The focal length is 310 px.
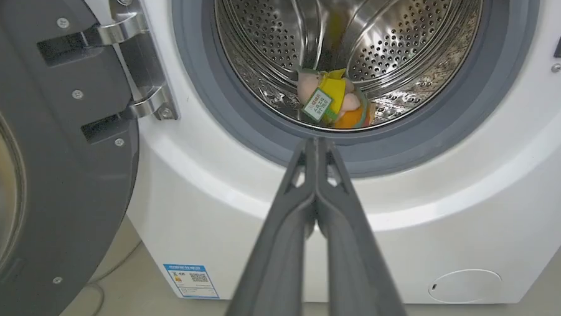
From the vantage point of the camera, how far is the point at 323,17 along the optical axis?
0.604 m

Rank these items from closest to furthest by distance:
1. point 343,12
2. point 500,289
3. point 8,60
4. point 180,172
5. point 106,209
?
point 8,60, point 106,209, point 180,172, point 500,289, point 343,12

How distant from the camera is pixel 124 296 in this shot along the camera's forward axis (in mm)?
664

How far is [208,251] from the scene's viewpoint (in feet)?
1.618

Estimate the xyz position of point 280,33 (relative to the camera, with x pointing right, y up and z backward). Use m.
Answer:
(-0.002, 0.245, -0.592)

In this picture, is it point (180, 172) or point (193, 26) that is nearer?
point (193, 26)

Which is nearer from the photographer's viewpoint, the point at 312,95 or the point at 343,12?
the point at 312,95

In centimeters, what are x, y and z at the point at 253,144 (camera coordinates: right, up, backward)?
(-3.3, 1.7, -37.3)

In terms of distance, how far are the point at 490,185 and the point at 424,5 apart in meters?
0.413

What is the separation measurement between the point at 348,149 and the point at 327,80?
17.7 centimetres

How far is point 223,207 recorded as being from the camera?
0.422m

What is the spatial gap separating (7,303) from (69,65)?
0.751ft

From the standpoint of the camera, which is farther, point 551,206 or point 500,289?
point 500,289

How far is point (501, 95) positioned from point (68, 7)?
1.295ft

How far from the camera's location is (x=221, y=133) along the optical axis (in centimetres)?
37.3

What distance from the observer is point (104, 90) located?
0.282 meters

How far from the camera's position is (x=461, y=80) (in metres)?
0.325

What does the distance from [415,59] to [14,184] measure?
0.664 m

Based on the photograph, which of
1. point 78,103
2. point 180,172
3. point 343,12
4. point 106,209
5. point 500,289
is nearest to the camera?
point 78,103

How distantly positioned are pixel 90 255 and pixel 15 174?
119 millimetres

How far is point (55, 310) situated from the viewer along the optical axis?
353mm

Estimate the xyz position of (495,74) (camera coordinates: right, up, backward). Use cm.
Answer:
(21.2, 8.2, -27.1)

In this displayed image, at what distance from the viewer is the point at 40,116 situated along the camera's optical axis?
0.858 ft
